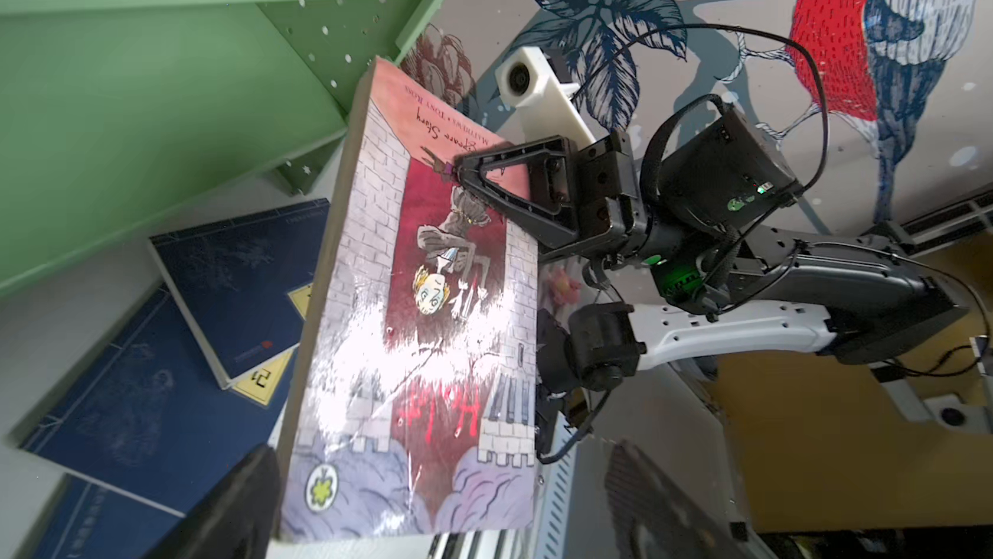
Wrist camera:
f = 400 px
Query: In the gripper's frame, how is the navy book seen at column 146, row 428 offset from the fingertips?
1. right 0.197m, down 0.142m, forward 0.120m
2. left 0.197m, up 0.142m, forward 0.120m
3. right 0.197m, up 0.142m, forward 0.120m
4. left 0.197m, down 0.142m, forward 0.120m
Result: 4
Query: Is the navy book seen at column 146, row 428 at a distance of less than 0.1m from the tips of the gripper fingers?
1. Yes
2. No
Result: 2
